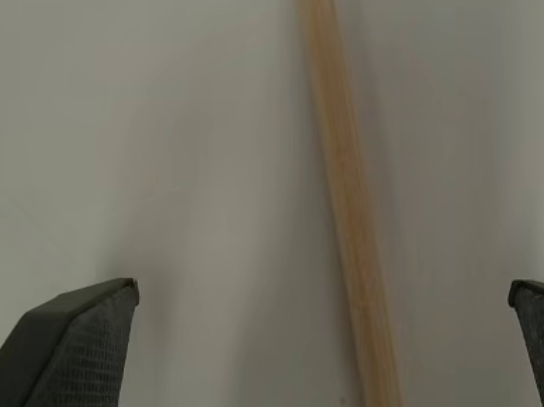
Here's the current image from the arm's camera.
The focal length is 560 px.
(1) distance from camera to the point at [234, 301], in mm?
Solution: 110 mm.
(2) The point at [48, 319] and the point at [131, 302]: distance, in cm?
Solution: 2.9 cm.
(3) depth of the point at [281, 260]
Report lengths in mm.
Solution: 113 mm.
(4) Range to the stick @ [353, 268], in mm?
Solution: 116 mm.
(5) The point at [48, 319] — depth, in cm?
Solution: 7.2 cm.
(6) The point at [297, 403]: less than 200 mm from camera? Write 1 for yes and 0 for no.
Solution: 1
